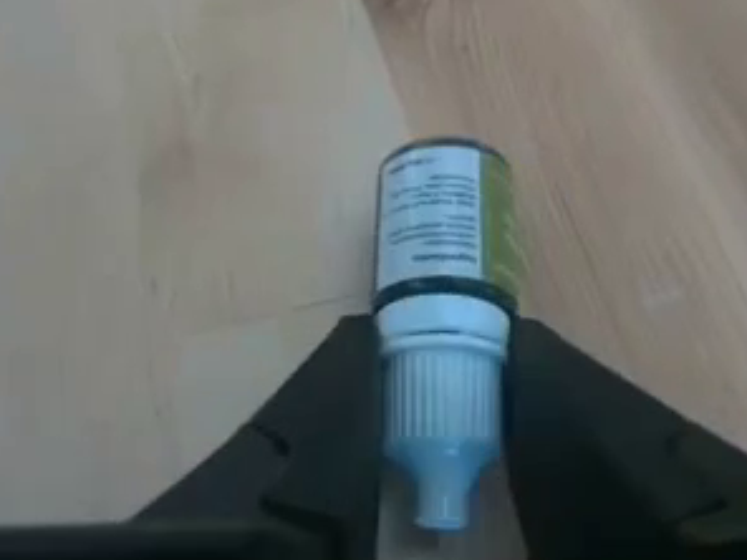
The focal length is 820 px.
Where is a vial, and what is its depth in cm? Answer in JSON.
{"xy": [445, 203], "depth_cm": 10.5}
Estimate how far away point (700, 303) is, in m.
0.116
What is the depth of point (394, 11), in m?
0.144
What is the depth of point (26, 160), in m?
0.126
